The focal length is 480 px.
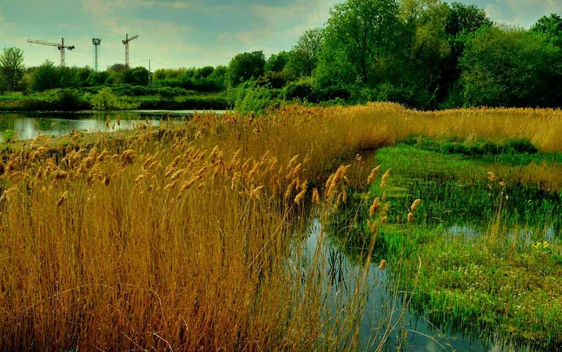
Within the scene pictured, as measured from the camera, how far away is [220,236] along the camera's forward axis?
11.4 ft

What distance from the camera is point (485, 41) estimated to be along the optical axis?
109 ft

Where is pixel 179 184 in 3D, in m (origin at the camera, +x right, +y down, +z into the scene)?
(-0.80, 0.07, 3.77)

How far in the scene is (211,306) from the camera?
8.02 ft

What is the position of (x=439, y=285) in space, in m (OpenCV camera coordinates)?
(1.34, 0.93, 4.05)

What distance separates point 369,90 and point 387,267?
2739 cm

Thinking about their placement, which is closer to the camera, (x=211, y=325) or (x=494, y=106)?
(x=211, y=325)

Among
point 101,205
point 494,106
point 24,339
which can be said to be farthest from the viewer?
point 494,106

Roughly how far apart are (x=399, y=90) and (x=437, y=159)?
19203mm

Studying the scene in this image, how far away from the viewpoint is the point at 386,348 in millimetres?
3148

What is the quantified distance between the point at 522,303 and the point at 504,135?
11.4 m

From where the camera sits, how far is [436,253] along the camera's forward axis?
4641 millimetres

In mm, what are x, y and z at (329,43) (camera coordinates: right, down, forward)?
(3577, -9893, 35719)

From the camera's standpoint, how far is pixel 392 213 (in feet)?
20.6

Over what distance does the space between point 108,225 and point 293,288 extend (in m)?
1.21

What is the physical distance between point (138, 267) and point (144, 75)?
222ft

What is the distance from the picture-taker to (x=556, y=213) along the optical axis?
6.38m

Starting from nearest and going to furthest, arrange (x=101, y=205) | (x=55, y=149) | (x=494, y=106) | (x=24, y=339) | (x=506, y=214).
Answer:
(x=24, y=339) → (x=101, y=205) → (x=506, y=214) → (x=55, y=149) → (x=494, y=106)

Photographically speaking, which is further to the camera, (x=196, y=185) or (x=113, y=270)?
(x=196, y=185)

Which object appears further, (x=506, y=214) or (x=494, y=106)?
(x=494, y=106)

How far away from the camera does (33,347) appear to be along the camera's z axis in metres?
2.61

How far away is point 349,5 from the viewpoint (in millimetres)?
34250

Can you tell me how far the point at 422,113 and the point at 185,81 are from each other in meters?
51.2
